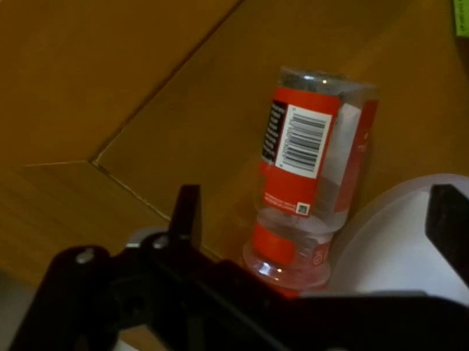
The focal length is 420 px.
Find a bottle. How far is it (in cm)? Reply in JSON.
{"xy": [324, 105], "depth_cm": 19.7}
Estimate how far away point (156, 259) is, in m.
0.106
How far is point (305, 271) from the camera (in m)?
0.229
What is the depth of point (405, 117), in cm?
26.8
